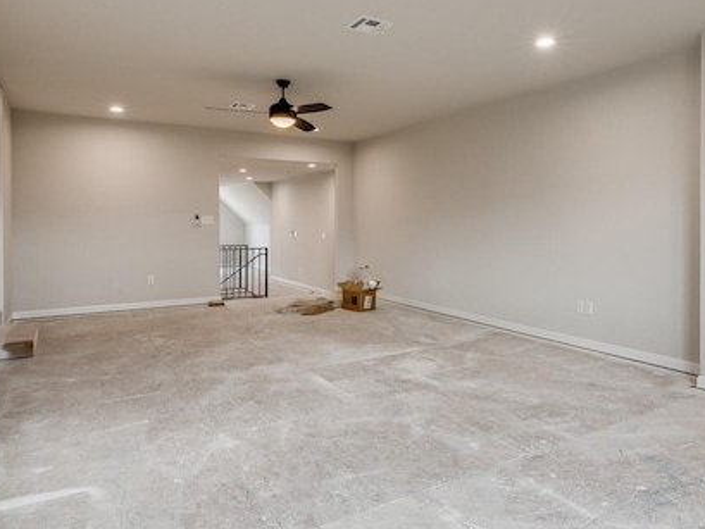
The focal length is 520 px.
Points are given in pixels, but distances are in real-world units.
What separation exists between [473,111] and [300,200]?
5.16 m

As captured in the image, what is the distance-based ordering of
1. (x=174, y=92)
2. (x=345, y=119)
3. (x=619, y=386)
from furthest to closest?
(x=345, y=119) → (x=174, y=92) → (x=619, y=386)

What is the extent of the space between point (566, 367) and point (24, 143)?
6.91 meters

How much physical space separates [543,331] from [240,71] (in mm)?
3996

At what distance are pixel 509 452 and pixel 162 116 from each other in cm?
624

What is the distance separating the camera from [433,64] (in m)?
4.57

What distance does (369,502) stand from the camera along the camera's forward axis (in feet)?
7.88

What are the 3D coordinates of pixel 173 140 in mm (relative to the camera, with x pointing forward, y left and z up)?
(7805, 2512, 1800)

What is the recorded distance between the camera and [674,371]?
13.3 feet

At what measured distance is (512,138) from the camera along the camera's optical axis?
565cm

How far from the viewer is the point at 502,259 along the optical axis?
5.90 meters

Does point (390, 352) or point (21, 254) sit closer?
point (390, 352)

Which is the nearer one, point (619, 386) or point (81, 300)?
point (619, 386)

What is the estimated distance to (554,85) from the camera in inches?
199

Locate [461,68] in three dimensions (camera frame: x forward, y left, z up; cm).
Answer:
(465, -101, 182)

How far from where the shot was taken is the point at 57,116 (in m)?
7.19

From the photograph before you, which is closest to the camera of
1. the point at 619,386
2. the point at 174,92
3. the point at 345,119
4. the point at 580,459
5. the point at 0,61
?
the point at 580,459

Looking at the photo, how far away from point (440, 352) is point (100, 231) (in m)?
5.03

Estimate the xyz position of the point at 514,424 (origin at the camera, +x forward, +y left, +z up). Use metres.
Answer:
(3.18, -1.01, -0.98)

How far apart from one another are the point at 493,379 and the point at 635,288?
1582mm

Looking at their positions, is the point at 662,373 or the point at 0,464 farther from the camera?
the point at 662,373

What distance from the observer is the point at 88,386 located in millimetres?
4252

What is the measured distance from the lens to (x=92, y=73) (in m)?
5.21
